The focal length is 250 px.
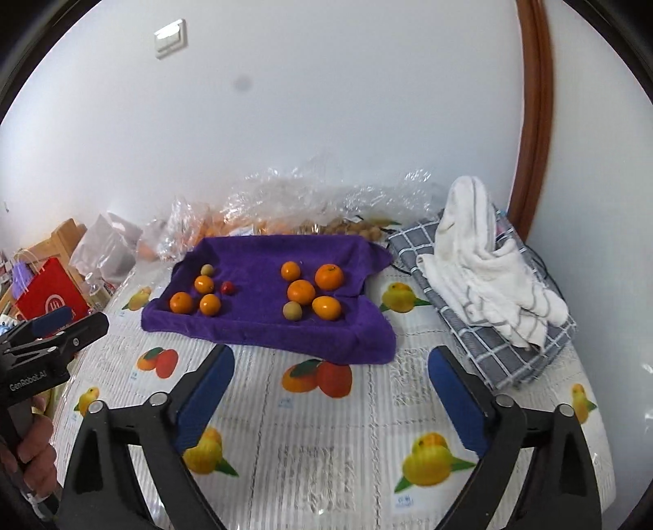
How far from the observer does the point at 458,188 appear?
0.34 meters

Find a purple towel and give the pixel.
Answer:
(252,322)

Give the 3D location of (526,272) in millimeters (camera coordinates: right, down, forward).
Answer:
(278, -8, 280)

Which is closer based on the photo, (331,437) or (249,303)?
(331,437)

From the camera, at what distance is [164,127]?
417 mm

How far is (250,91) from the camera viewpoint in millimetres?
385

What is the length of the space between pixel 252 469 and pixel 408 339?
248mm

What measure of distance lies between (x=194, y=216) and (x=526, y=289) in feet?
2.04

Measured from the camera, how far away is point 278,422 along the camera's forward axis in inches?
9.43

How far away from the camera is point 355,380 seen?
27.5 centimetres

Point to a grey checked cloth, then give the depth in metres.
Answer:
(484,348), 0.257 metres

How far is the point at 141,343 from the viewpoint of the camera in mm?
320

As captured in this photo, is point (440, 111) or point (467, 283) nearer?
point (467, 283)

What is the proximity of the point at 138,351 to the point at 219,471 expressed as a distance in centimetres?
24.4

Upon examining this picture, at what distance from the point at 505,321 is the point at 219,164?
613 millimetres

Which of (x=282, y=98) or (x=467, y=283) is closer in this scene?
(x=467, y=283)

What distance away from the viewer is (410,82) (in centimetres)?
36.2

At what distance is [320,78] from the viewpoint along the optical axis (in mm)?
372

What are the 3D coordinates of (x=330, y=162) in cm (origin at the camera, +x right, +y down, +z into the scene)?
(-0.2, -20.6, 41.5)
